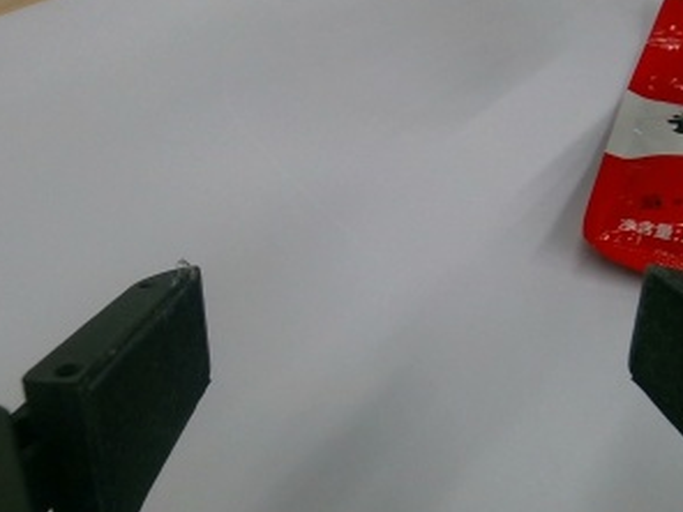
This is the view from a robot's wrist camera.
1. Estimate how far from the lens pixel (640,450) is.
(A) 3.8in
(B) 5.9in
(B)
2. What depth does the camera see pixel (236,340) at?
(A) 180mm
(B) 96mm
(A)
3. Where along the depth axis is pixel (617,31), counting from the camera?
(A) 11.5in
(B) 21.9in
(A)
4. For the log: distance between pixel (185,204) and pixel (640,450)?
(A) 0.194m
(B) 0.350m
(A)
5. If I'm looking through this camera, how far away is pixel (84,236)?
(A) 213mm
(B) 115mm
(A)
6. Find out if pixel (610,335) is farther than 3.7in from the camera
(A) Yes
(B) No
(A)
